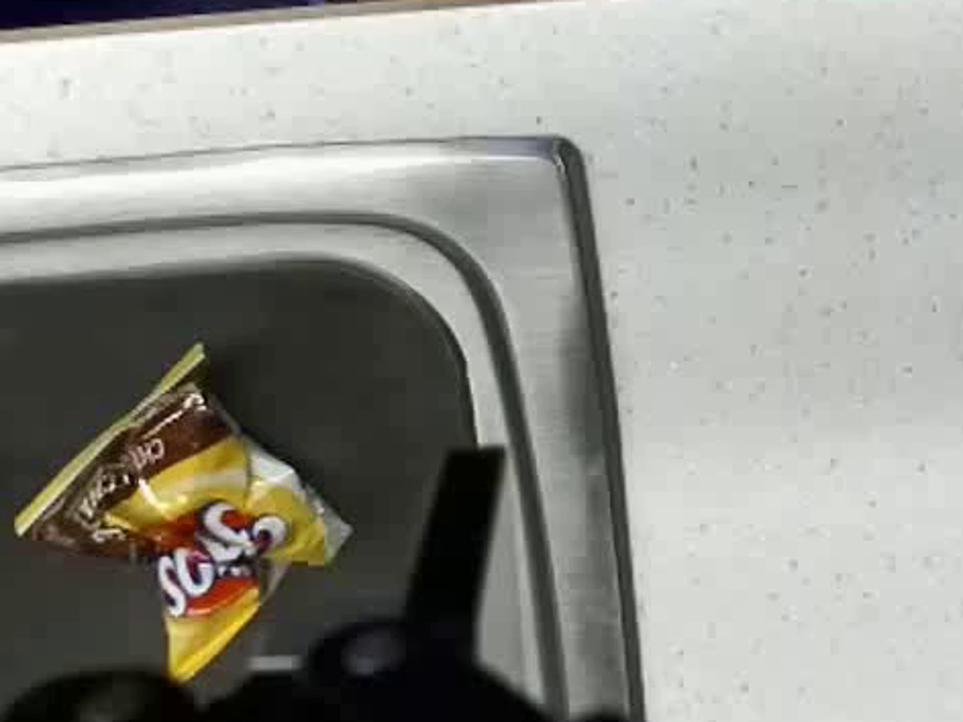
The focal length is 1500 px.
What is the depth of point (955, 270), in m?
0.508
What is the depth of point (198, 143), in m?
0.487
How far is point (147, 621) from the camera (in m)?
0.692
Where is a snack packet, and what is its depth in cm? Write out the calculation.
Position in the image: (178, 494)
Opposite edges: (102, 433), (260, 604)
Span in the image = √((260 − 102)² + (604 − 433)²) = 233 px
Actual span ≈ 10.2 cm
Depth = focal length × actual span ÷ span in the image = 1500 × 10.2 ÷ 233 = 65.7 cm
